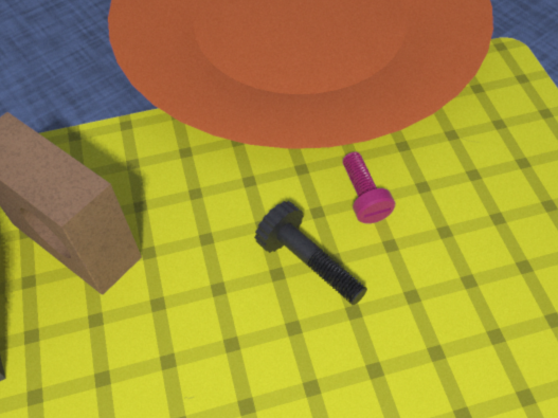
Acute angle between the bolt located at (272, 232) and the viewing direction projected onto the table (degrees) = 41°
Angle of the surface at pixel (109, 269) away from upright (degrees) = 0°
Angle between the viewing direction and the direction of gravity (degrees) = 34°
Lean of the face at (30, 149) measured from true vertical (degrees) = 90°
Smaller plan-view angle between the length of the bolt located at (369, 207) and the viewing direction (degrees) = 15°
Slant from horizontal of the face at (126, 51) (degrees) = 10°
